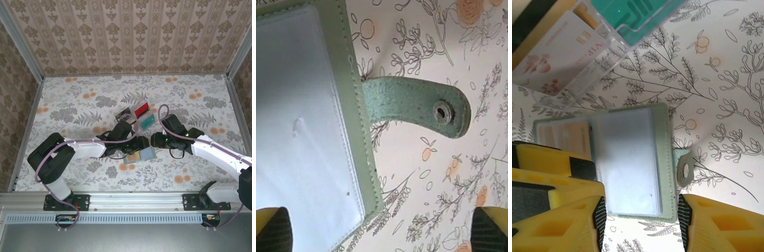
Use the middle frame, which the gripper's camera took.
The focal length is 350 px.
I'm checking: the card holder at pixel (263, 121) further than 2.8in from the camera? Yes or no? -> yes
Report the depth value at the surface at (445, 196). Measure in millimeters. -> approx. 241mm
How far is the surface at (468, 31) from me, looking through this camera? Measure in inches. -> approx. 8.7in
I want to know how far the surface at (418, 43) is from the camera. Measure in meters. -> approx. 0.182m
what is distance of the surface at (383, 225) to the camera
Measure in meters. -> approx. 0.190m
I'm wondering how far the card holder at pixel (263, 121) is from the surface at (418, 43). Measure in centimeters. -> approx. 9.6cm
